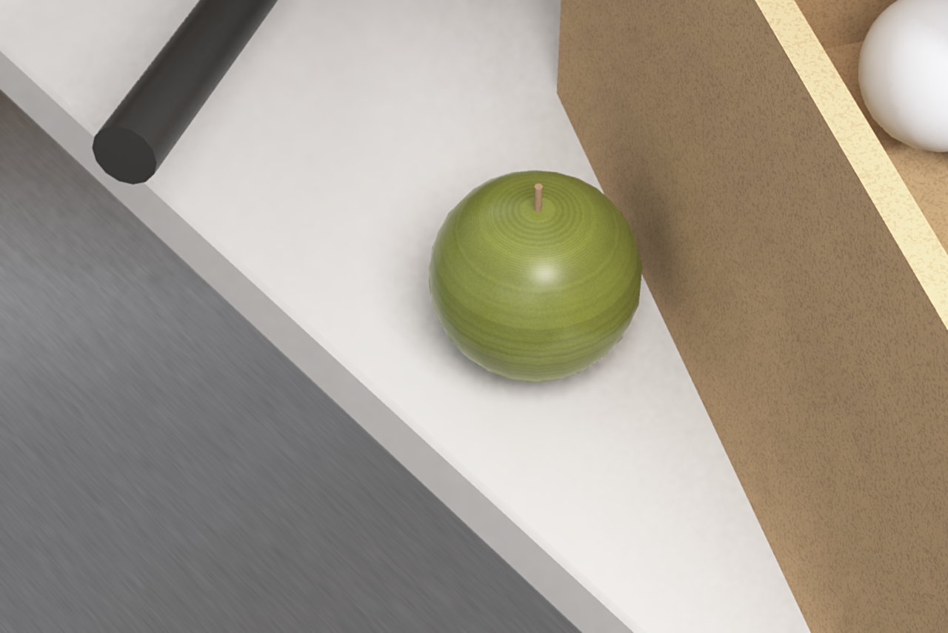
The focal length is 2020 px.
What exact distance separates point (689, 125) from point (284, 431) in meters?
0.999

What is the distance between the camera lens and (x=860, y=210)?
492 millimetres

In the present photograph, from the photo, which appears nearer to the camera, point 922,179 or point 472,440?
point 472,440

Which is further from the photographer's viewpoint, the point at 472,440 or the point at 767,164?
the point at 472,440

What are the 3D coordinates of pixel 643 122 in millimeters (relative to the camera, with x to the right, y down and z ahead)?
(55, -62, 651)

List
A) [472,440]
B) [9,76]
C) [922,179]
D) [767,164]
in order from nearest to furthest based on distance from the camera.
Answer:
[767,164]
[472,440]
[922,179]
[9,76]

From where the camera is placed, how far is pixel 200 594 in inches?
58.16

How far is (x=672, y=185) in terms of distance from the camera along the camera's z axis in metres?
0.636

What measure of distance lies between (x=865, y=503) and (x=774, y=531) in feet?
0.273

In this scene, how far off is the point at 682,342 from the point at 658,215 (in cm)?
4.3

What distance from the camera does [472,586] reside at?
1482mm

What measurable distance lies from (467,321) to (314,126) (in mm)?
142

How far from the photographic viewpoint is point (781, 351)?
0.572 metres

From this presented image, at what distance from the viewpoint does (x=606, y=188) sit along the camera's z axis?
712mm

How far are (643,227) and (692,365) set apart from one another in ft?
0.169

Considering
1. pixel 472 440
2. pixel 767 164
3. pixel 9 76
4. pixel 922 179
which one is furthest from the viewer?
pixel 9 76

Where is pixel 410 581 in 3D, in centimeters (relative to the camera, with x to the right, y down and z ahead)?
(-4.6, 19.4, 148.4)

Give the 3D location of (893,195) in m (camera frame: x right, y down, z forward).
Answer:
(0.101, -0.029, 0.485)

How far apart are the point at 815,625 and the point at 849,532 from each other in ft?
0.185

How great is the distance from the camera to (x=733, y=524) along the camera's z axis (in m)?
0.628

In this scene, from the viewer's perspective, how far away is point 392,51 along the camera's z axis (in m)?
0.764

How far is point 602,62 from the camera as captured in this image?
0.681m
